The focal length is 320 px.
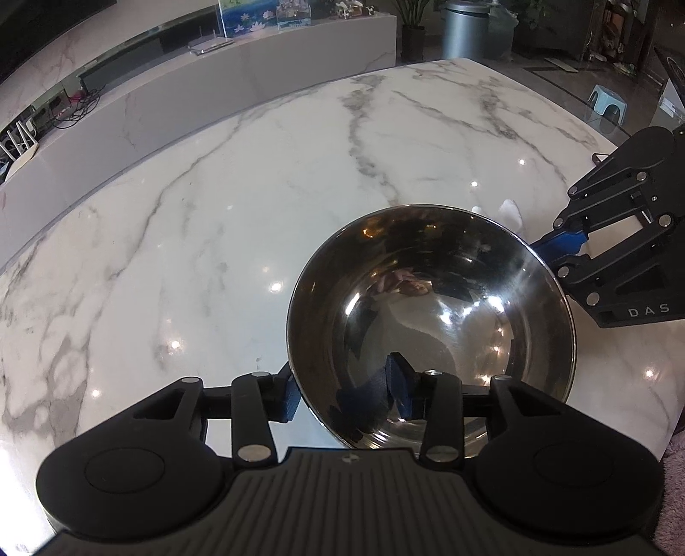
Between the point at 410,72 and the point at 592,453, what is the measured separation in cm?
54.0

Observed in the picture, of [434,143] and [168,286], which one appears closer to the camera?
[168,286]

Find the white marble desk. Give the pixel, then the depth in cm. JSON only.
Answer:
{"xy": [213, 256], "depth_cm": 24.0}

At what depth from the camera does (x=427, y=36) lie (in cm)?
138.8

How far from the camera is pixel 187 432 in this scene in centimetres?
6.2

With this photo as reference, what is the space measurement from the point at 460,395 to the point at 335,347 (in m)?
0.07

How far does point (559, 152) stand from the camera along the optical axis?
31.4cm

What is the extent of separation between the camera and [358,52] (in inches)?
48.13

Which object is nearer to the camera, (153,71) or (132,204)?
(132,204)

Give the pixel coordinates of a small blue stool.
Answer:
(605, 102)

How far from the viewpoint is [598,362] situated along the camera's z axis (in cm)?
18.1

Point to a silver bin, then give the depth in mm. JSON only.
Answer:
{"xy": [464, 30], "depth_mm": 1190}

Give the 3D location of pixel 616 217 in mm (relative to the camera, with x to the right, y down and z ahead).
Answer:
(154, -39, 133)

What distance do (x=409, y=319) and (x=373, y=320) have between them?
22 millimetres

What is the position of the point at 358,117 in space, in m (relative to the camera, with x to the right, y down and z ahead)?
(0.012, -0.199, 0.344)

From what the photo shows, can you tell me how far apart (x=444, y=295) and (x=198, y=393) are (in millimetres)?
138

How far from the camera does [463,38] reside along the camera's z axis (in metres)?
1.23

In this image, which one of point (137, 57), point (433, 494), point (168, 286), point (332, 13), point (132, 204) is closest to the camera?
point (433, 494)

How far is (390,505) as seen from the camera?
0.151 feet

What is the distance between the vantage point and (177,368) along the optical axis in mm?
191
